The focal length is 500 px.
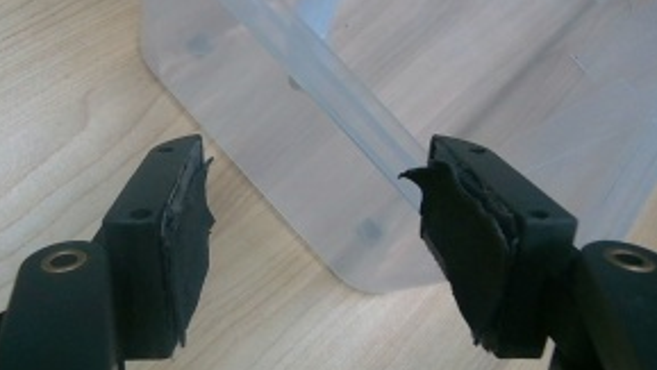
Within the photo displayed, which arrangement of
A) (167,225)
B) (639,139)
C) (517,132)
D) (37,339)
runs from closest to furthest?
(37,339)
(167,225)
(639,139)
(517,132)

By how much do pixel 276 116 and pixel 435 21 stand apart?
0.159 meters

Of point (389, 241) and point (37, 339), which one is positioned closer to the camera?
point (37, 339)

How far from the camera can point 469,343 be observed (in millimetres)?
235

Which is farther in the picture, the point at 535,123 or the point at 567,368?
the point at 535,123

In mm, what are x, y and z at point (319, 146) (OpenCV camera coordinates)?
(-3, -13, 167)

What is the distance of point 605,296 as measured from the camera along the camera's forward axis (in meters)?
0.067

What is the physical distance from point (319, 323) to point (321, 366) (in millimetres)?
17

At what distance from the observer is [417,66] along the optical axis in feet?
0.901

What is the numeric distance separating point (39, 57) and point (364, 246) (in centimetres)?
16.1

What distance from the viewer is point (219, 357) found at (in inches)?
7.61

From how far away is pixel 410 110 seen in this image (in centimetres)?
26.4

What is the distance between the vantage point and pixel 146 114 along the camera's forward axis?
213mm

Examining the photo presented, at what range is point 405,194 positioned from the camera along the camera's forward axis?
0.129 metres

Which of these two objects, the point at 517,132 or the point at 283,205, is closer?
the point at 283,205

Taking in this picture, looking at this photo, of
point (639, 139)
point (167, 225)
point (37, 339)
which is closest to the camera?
point (37, 339)

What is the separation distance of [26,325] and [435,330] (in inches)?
7.84

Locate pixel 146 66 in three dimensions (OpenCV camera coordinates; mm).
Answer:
(-84, -54, 219)

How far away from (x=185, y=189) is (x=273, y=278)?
0.129m

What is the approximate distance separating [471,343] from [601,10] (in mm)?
250

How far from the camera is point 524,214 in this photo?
0.263 ft

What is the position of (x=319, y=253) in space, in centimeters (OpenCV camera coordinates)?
(-0.4, 3.0, 21.6)

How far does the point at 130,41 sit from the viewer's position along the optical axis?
0.220 m
